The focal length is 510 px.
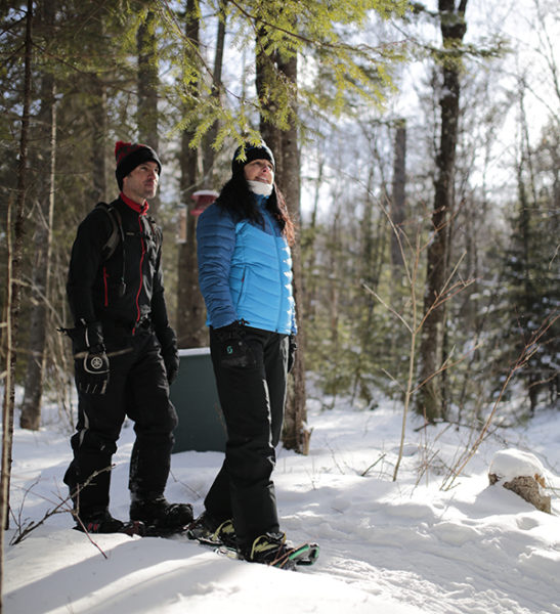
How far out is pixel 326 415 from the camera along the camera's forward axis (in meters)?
8.42

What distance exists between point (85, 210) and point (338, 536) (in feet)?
30.0

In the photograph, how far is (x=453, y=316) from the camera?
1188 centimetres

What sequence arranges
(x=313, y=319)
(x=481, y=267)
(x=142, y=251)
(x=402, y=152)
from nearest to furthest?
(x=142, y=251) < (x=313, y=319) < (x=402, y=152) < (x=481, y=267)

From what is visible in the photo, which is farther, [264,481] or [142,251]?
[142,251]

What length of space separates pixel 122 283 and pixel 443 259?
18.7 ft

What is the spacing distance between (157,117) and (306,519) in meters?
4.58

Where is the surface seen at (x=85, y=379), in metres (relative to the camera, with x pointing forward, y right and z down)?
(2.52, -0.97, 0.36)

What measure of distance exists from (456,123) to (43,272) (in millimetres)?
6526

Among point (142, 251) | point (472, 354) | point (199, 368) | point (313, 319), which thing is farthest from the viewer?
point (313, 319)

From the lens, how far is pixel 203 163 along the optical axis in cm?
995

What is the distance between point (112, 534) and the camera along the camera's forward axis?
2.29 metres

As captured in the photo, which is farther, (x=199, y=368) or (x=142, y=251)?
(x=199, y=368)

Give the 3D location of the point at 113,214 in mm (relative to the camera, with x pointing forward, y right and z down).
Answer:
(2793, -923, -512)

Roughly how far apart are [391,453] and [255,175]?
11.6ft

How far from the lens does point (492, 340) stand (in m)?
12.1

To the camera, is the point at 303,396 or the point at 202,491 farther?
the point at 303,396

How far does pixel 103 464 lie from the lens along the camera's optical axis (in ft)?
8.68

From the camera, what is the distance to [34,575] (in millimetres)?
1826

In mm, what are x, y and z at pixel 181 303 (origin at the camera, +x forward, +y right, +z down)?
(8875, -1727, -63)

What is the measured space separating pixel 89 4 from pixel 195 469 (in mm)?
3651

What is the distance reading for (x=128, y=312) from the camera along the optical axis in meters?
2.76

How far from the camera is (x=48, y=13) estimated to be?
557 cm
